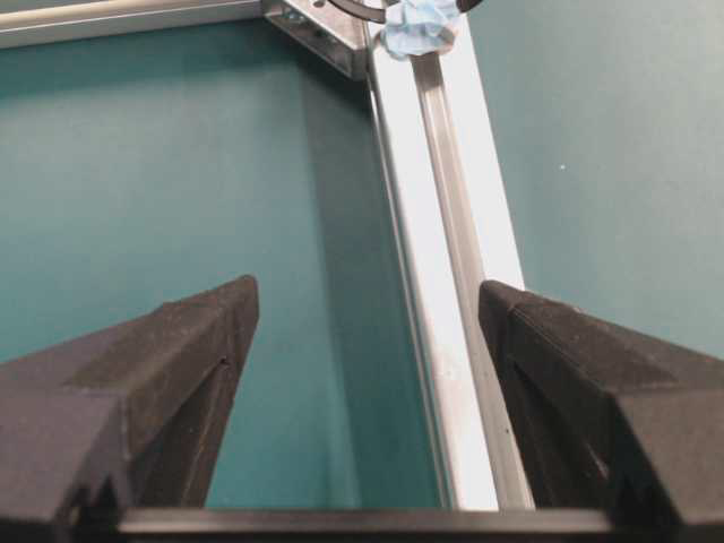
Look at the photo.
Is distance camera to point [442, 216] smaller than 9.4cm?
No
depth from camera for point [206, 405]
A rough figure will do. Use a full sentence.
The camera sees point [206, 405] at a depth of 13cm.
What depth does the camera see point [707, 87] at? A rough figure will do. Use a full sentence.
From the viewpoint of this photo, point [707, 87] is 24cm away.
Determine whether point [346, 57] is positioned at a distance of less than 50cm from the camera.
Yes
